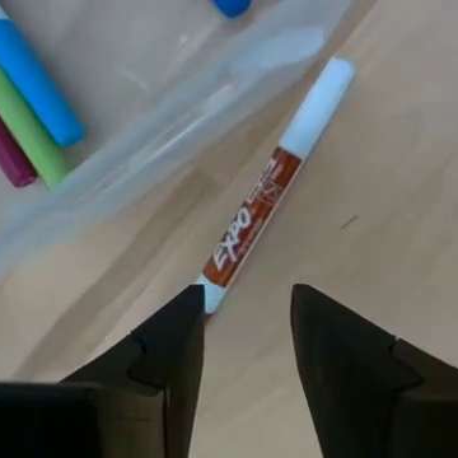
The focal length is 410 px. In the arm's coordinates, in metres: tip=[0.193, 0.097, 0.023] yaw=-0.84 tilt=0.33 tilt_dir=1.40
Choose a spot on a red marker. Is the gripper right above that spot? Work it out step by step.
Red marker: at (263, 210)
Where the gripper would land: (251, 279)
Error right in the picture ~ 0.004 m
Error up in the picture ~ 0.024 m
Picture right, in the arm's axes = (cos(yaw), sin(yaw)) = (cos(-0.84), sin(-0.84)) = (0.667, -0.745)
Picture up, in the arm's axes = (-sin(yaw), cos(yaw)) = (0.745, 0.667)
Move = error right * picture right + error up * picture up = 0.004 * (0.667, -0.745) + 0.024 * (0.745, 0.667) = (0.021, 0.013) m
New position = tip + move = (0.193, 0.097) + (0.021, 0.013) = (0.214, 0.110) m
Distance to move = sqrt(0.021**2 + 0.013**2) = 0.025 m
Lined up (within 0.02 m)? 0.025 >= 0.02, so no
